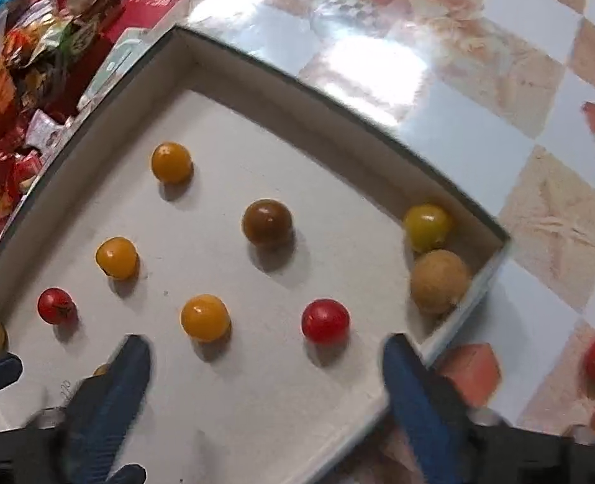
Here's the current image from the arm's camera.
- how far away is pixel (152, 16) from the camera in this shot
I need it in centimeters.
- Pixel (152, 16) sits about 50.9 cm away.
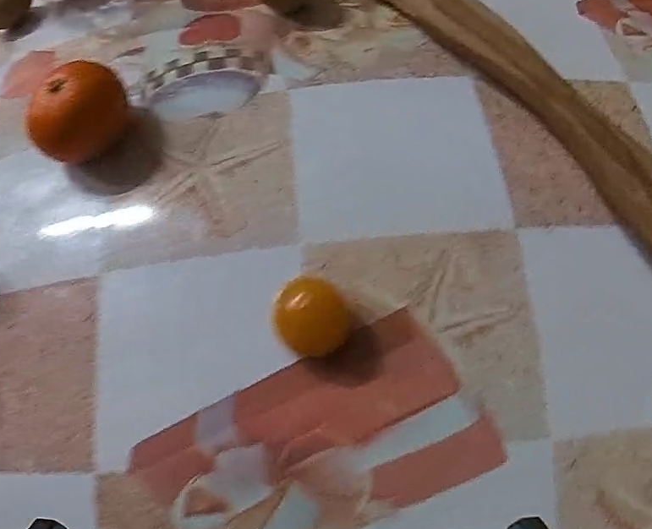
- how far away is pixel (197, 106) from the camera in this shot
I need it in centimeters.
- Pixel (197, 106) sits about 18.2 cm away.
